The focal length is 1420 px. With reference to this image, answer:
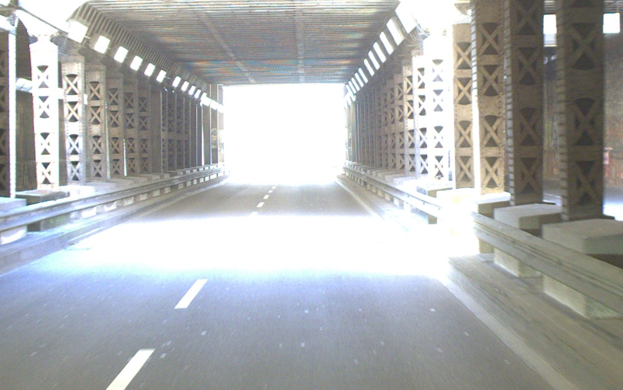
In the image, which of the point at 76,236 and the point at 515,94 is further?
the point at 76,236

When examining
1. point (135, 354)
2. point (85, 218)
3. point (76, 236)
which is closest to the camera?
point (135, 354)

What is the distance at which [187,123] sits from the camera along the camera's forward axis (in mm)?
54360

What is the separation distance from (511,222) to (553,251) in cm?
353

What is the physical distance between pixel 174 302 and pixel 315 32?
25089mm

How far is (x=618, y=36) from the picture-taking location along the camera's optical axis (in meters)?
13.5

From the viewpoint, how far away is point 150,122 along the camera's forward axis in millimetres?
42178

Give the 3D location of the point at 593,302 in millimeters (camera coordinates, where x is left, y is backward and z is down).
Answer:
(-2236, -11256, 846)

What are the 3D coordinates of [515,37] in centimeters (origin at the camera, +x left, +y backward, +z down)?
(-294, -2038, -224)

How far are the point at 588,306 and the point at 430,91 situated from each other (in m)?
20.4

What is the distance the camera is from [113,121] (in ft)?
115

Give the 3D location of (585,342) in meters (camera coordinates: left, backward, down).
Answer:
(-1.95, -10.11, 1.04)

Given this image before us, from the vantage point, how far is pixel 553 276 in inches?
496

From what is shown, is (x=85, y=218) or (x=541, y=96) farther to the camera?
(x=85, y=218)

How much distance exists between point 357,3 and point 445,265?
1330 centimetres

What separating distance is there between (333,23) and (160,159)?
1122 centimetres

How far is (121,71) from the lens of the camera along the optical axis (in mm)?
35700

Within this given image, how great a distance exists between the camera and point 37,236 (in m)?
23.2

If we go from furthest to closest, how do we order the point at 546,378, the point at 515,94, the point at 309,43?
the point at 309,43 → the point at 515,94 → the point at 546,378

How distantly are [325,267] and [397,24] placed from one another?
62.1 feet

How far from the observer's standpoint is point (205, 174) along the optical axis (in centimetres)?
5736

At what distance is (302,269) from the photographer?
61.6 feet

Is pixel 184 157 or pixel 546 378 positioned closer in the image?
pixel 546 378
